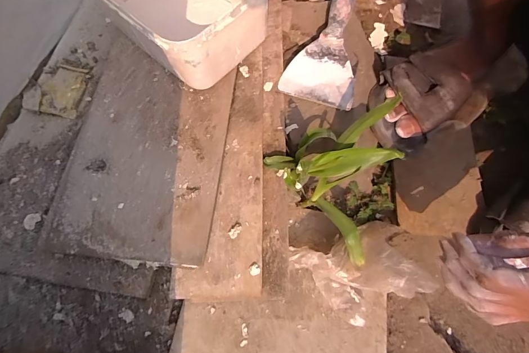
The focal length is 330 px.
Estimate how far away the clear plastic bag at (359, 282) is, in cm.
39.1
